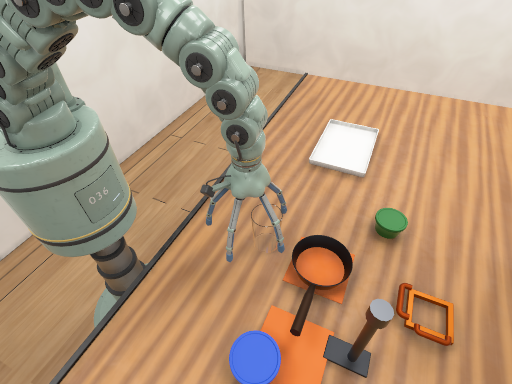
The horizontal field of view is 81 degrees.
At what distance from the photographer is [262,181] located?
0.598m

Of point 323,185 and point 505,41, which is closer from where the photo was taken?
point 323,185

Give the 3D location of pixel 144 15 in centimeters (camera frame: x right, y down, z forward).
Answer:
(-15.2, -24.1, 40.7)

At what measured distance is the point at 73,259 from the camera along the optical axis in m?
1.867

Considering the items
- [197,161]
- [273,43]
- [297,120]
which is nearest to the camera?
[297,120]

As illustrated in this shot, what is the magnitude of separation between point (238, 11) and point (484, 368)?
3.951 meters

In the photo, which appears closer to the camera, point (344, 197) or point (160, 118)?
point (344, 197)

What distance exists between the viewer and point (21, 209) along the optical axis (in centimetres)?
72.9

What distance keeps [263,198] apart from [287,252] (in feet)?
0.855

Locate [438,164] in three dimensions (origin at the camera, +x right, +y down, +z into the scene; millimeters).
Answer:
(654, -99, 1068)

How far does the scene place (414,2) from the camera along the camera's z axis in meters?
2.859

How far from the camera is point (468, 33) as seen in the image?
283.7cm

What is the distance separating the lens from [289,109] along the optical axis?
136.7 cm

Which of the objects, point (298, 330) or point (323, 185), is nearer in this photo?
point (298, 330)

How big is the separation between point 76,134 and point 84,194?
14.9 centimetres

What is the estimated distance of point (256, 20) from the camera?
3.597 m

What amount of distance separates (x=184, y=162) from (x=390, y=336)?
217.5cm

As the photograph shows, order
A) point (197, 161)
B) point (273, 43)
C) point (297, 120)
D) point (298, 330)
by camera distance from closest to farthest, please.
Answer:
point (298, 330) → point (297, 120) → point (197, 161) → point (273, 43)

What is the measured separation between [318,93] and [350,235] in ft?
2.876

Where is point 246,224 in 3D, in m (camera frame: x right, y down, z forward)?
(-0.028, 0.096, 0.884)

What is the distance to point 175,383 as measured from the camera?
59.5 cm

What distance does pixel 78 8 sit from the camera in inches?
17.03

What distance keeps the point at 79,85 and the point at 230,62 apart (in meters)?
2.025
